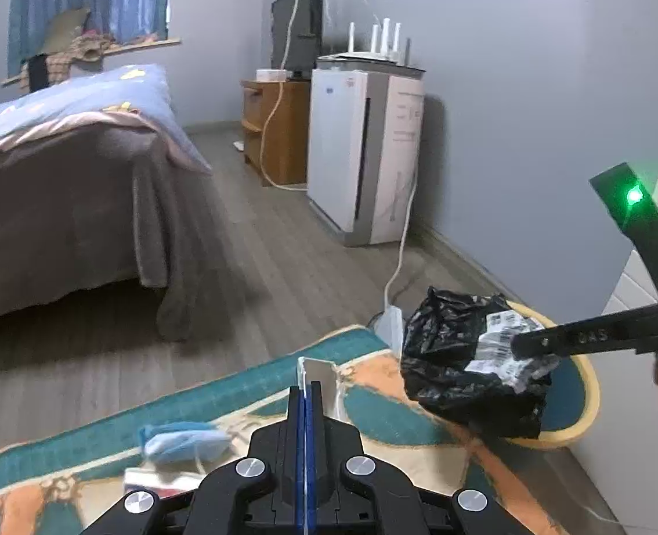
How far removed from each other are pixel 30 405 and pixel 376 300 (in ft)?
2.933

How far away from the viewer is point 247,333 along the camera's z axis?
2.603 ft

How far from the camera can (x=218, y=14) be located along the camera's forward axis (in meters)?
2.436

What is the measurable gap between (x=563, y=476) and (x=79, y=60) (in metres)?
3.641

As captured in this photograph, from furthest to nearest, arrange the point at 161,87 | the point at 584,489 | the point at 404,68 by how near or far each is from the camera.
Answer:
the point at 161,87
the point at 404,68
the point at 584,489

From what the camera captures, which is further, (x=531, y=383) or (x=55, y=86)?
(x=55, y=86)

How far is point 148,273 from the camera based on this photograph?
651 millimetres

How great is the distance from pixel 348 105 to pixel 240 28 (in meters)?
2.430

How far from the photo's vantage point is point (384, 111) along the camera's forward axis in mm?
979

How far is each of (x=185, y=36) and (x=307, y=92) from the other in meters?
1.902

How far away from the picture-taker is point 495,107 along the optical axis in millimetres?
830

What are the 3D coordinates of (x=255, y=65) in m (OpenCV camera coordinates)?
(-0.634, -1.859, 2.837)

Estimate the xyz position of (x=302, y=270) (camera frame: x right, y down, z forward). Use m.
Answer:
(-0.078, 0.010, 1.042)

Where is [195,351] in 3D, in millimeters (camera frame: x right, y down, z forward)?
(-292, 181, 730)

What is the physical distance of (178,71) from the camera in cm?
257.6

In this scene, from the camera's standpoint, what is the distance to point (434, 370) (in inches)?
10.65

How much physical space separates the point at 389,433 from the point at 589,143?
0.737 meters

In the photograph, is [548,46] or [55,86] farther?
[55,86]

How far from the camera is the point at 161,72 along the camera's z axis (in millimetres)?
1477

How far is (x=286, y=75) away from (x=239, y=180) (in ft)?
1.893

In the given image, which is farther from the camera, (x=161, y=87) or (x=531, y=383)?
(x=161, y=87)

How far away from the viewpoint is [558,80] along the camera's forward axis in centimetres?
62.8

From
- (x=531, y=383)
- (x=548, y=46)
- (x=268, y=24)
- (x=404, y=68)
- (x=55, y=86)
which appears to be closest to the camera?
(x=531, y=383)
